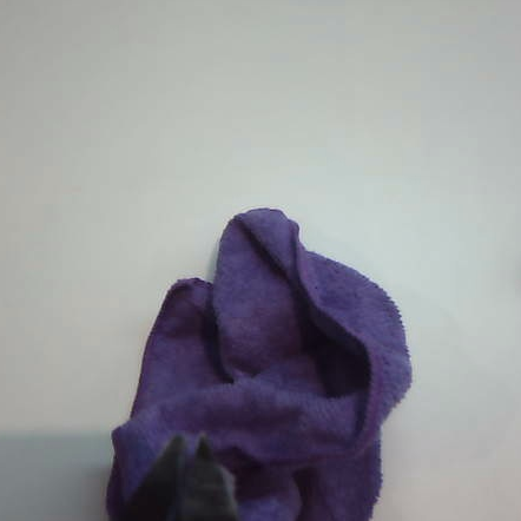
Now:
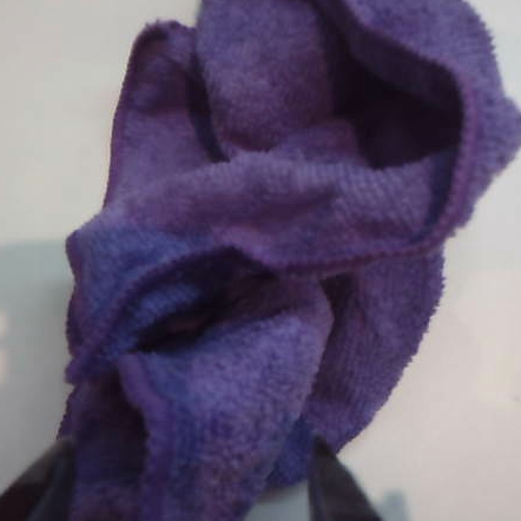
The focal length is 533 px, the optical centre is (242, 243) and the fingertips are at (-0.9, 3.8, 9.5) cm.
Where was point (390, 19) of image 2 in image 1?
[334, 297]
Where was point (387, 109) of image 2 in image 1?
[333, 354]
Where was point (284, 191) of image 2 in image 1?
[268, 408]
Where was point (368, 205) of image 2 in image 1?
[319, 422]
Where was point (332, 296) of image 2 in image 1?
[301, 484]
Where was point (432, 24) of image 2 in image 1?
[359, 303]
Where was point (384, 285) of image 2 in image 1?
[339, 478]
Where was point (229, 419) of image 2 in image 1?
out of view
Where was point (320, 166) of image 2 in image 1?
[291, 393]
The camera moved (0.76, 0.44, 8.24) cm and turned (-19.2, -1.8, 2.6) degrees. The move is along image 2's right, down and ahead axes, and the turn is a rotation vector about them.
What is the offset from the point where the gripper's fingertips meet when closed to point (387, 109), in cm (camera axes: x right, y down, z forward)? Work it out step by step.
Match in image 1: (333, 354)
Lens distortion: small
With the camera's turn undone = (333, 354) rotated by (19.2, 1.8, -2.6) degrees = (350, 169)
Parallax in y = 169 − 109 = 60 px
Pixels from centre = 169 − 243 = -74 px
Depth = (focal length × move down − pixels from centre × move ahead) / parallax = (533 × 0.44 − (-74) × 8.24) / 60 = (234.52 − (-609.76)) / 60 = 844.28 / 60 = 14.1 cm
Right of the camera = (x − centre x) × depth / focal length = (387 − 242) × 14.1 / 533 = 3.8 cm
Down from the camera = (y − centre y) × depth / focal length = (109 − 243) × 14.1 / 533 = -3.5 cm
Offset = (right, down, depth) − fingertips = (3.8, -3.5, 14.1) − (-0.9, 3.8, 9.5) = (4.7, -7.3, 4.6) cm
Would the fingertips close on that exact spot? no
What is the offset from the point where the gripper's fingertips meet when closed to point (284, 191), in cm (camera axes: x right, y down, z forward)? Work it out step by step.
Match in image 1: (268, 408)
Lens distortion: small
With the camera's turn undone = (268, 408) rotated by (19.2, 1.8, -2.6) degrees = (287, 223)
Parallax in y = 223 − 191 = 32 px
Pixels from centre = 223 − 243 = -20 px
Depth = (focal length × move down − pixels from centre × move ahead) / parallax = (533 × 0.44 − (-20) × 8.24) / 32 = (234.52 − (-164.8)) / 32 = 399.32 / 32 = 12.5 cm
Right of the camera = (x − centre x) × depth / focal length = (284 − 242) × 12.5 / 533 = 1.0 cm
Down from the camera = (y − centre y) × depth / focal length = (191 − 243) × 12.5 / 533 = -1.2 cm
Offset = (right, down, depth) − fingertips = (1.0, -1.2, 12.5) − (-0.9, 3.8, 9.5) = (1.9, -5.0, 3.0) cm
Would the fingertips close on that exact spot? no
